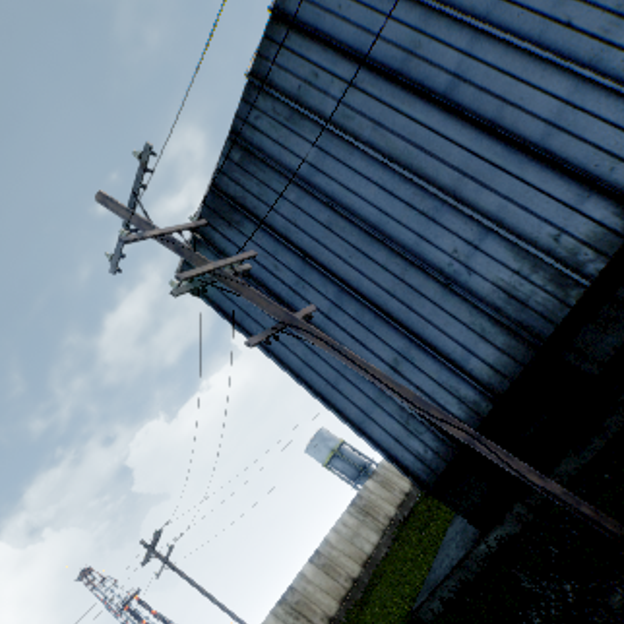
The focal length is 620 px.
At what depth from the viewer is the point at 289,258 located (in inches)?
651

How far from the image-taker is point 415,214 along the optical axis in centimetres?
1451

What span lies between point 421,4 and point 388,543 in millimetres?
32735

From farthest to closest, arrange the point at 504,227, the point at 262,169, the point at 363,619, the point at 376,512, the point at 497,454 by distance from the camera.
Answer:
the point at 376,512 > the point at 363,619 > the point at 262,169 > the point at 504,227 > the point at 497,454

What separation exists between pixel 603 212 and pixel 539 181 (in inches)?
51.6

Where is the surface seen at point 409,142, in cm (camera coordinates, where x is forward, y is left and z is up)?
(1448, -200, 351)

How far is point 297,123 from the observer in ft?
52.7

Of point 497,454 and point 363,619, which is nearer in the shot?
point 497,454

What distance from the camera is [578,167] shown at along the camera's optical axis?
12.7 metres

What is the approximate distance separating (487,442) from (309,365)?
8.06m

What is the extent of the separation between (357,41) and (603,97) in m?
5.33

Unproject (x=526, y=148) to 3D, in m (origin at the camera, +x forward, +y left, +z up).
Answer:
(13.05, -3.96, 2.97)

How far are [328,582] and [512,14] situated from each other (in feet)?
96.6

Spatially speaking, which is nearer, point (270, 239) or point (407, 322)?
point (407, 322)

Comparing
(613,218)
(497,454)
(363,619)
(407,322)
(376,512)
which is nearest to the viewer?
(497,454)

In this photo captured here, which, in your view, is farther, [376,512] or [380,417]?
[376,512]

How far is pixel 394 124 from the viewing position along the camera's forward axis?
14648 mm

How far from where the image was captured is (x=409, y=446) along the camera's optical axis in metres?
15.0

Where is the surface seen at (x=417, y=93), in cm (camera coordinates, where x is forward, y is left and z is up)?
(1430, -210, 442)

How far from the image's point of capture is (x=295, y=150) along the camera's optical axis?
1615cm

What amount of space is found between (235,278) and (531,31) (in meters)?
7.51

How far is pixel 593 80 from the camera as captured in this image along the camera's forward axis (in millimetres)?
12469

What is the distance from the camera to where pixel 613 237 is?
40.7 feet
